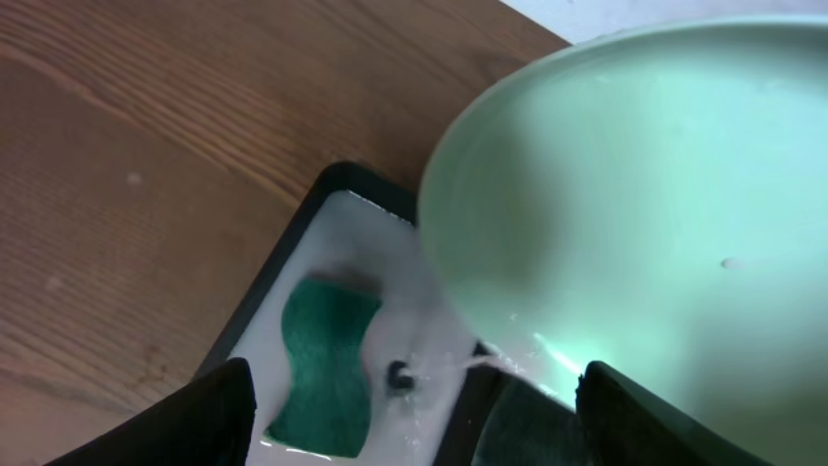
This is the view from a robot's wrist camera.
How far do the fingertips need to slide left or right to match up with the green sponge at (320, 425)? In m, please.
Something like 0.064 m left.
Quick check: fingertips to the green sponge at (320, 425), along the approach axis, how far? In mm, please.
Around 125 mm to go.
